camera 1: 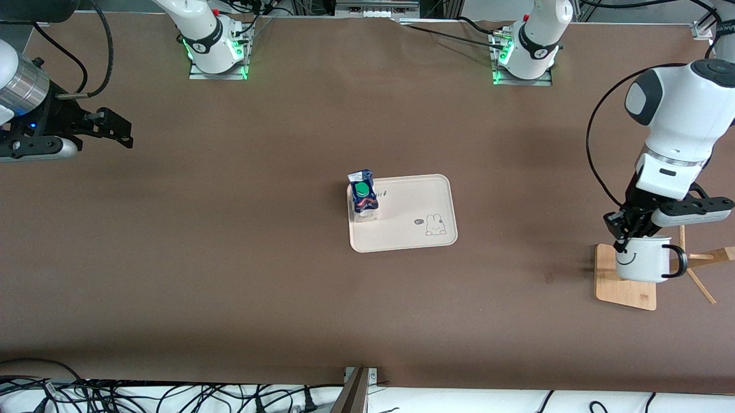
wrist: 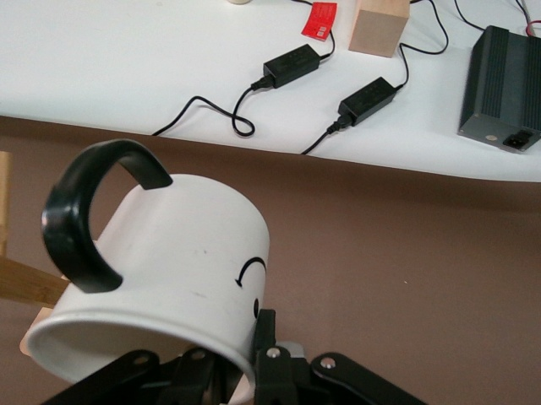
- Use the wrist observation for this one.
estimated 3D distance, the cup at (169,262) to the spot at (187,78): 60.1 cm
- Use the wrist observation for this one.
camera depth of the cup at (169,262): 12.3 cm
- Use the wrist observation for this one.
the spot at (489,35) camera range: 64.7 cm
